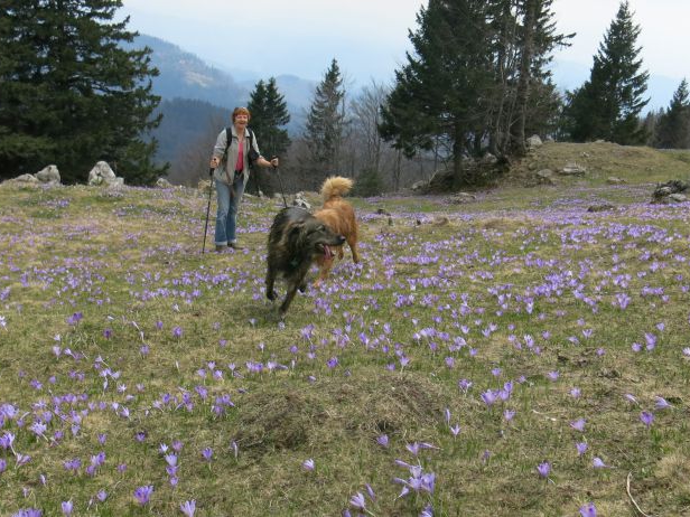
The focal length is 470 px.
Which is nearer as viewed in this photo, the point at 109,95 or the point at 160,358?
the point at 160,358

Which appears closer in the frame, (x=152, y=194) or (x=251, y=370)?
(x=251, y=370)

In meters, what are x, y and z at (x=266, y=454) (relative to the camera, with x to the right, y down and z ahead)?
(-0.70, 1.75, 4.19)

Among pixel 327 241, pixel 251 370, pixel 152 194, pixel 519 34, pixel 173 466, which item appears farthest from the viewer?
pixel 519 34

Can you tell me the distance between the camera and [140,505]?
3.67 metres

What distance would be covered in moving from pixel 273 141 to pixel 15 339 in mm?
64459

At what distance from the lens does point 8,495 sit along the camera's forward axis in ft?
12.7

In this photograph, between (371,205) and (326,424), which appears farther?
(371,205)

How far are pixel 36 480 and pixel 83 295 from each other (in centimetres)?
675

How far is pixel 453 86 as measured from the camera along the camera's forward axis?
40.6 metres

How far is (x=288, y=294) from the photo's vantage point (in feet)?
26.2

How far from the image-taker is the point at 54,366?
6.44 meters

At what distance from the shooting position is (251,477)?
12.9ft

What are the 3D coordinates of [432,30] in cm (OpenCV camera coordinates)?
(780, -2024, 4203)

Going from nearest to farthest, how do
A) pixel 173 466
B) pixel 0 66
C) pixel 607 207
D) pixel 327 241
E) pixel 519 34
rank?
pixel 173 466, pixel 327 241, pixel 607 207, pixel 0 66, pixel 519 34

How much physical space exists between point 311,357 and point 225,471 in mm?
2376

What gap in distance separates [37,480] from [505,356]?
518cm

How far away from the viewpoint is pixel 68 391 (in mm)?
5796

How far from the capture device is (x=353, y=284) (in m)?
10.1

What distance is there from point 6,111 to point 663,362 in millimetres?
44506

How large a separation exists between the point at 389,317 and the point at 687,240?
7238mm

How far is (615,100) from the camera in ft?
193

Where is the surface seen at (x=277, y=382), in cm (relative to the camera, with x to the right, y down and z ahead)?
(-82, 150, 572)
